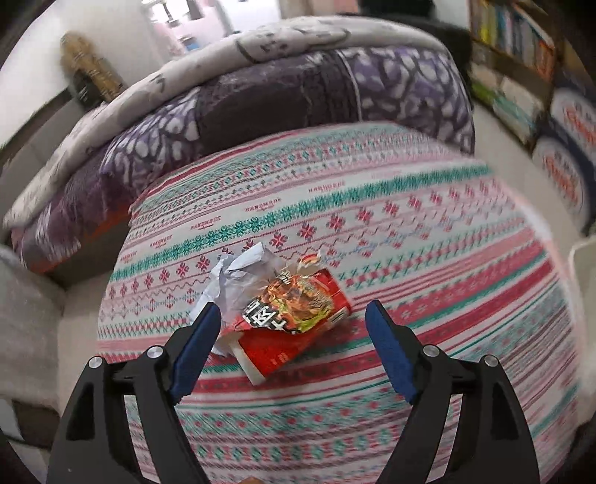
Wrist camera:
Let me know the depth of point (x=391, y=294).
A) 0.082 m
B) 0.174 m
B
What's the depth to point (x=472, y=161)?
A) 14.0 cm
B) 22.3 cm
B
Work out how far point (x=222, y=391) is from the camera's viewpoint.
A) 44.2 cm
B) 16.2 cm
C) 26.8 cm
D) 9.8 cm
B
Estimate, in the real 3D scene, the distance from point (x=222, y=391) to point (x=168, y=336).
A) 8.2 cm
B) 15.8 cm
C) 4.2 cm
A
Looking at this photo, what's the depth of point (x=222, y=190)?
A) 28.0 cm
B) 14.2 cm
A
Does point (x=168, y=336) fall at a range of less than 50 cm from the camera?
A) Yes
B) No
A
